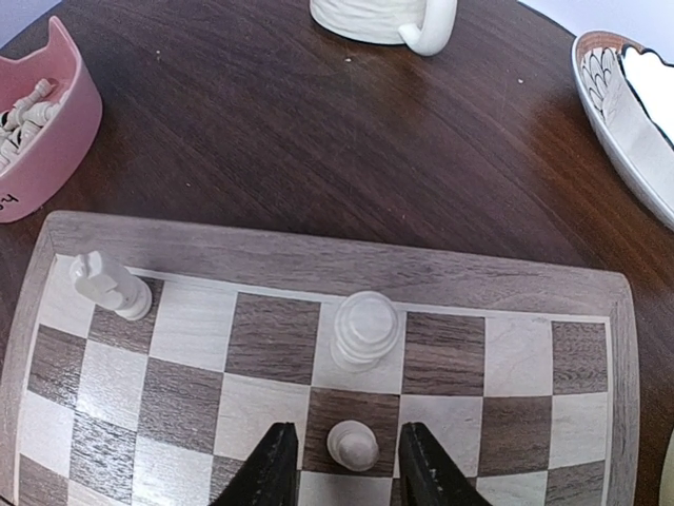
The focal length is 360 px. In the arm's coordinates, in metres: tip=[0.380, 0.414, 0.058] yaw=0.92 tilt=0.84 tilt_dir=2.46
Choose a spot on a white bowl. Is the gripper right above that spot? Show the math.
White bowl: at (637, 148)
Going straight down, the gripper lands at: (346, 437)
Offset right in the image ~ 0.176 m
Offset up in the image ~ 0.128 m
Image right, in the arm's axes = (cos(yaw), sin(yaw)) = (cos(0.92), sin(0.92)) = (0.606, 0.796)
Image up, in the arm's axes = (-sin(yaw), cos(yaw)) = (-0.796, 0.606)
Move = offset right * image right + offset up * image up = 0.176 * (0.606, 0.796) + 0.128 * (-0.796, 0.606) = (0.005, 0.218) m
Goal = tip + move = (0.380, 0.414) + (0.005, 0.218) = (0.385, 0.632) m
Distance to move = sqrt(0.005**2 + 0.218**2) = 0.218 m
Lined up (within 0.02 m)? 0.218 >= 0.02, so no
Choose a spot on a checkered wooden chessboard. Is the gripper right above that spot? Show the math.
Checkered wooden chessboard: at (145, 411)
Going straight down, the gripper lands at: (346, 437)
Offset right in the image ~ -0.072 m
Offset up in the image ~ 0.004 m
Image right, in the arm's axes = (cos(yaw), sin(yaw)) = (cos(0.92), sin(0.92)) = (0.606, 0.796)
Image up, in the arm's axes = (-sin(yaw), cos(yaw)) = (-0.796, 0.606)
Move = offset right * image right + offset up * image up = -0.072 * (0.606, 0.796) + 0.004 * (-0.796, 0.606) = (-0.047, -0.055) m
Goal = tip + move = (0.380, 0.414) + (-0.047, -0.055) = (0.333, 0.359) m
Distance to move = sqrt((-0.047)**2 + (-0.055)**2) = 0.072 m
Lined up (within 0.02 m)? 0.072 >= 0.02, so no
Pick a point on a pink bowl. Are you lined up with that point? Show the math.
Pink bowl: at (57, 150)
Going straight down, the gripper lands at: (346, 437)
Offset right in the image ~ -0.161 m
Offset up in the image ~ 0.129 m
Image right, in the arm's axes = (cos(yaw), sin(yaw)) = (cos(0.92), sin(0.92)) = (0.606, 0.796)
Image up, in the arm's axes = (-sin(yaw), cos(yaw)) = (-0.796, 0.606)
Move = offset right * image right + offset up * image up = -0.161 * (0.606, 0.796) + 0.129 * (-0.796, 0.606) = (-0.200, -0.050) m
Goal = tip + move = (0.380, 0.414) + (-0.200, -0.050) = (0.180, 0.364) m
Distance to move = sqrt((-0.200)**2 + (-0.050)**2) = 0.206 m
Lined up (within 0.02 m)? 0.206 >= 0.02, so no
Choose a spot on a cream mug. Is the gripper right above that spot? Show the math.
Cream mug: at (401, 26)
Going straight down, the gripper lands at: (346, 437)
Offset right in the image ~ 0.041 m
Offset up in the image ~ 0.226 m
Image right, in the arm's axes = (cos(yaw), sin(yaw)) = (cos(0.92), sin(0.92)) = (0.606, 0.796)
Image up, in the arm's axes = (-sin(yaw), cos(yaw)) = (-0.796, 0.606)
Move = offset right * image right + offset up * image up = 0.041 * (0.606, 0.796) + 0.226 * (-0.796, 0.606) = (-0.155, 0.170) m
Goal = tip + move = (0.380, 0.414) + (-0.155, 0.170) = (0.225, 0.584) m
Distance to move = sqrt((-0.155)**2 + 0.170**2) = 0.230 m
Lined up (within 0.02 m)? 0.230 >= 0.02, so no
